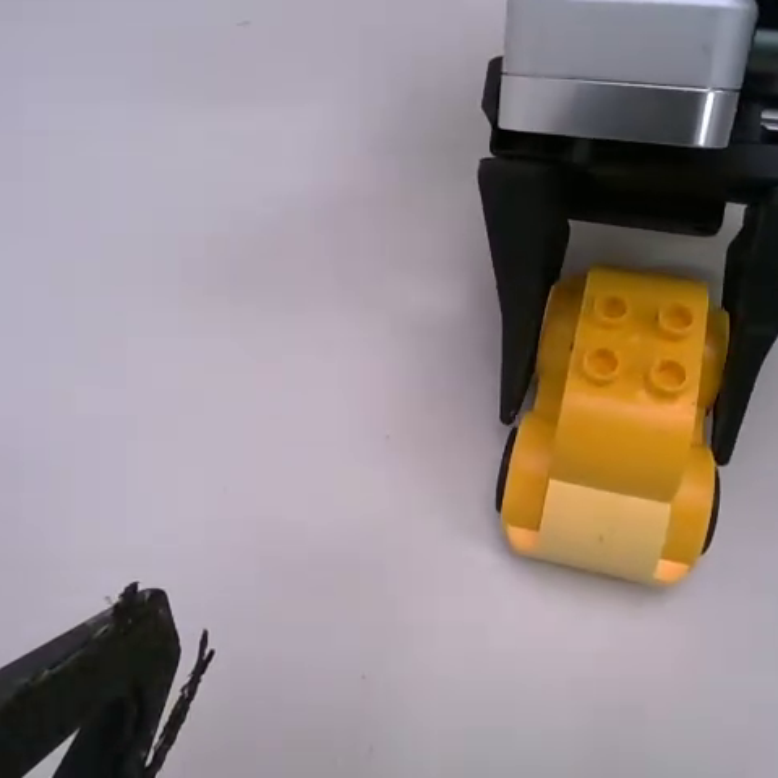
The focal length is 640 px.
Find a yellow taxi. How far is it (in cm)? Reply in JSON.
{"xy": [618, 420], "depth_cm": 16.0}
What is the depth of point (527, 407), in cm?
21.5
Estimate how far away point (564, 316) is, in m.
0.186
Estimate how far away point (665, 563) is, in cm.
17.3
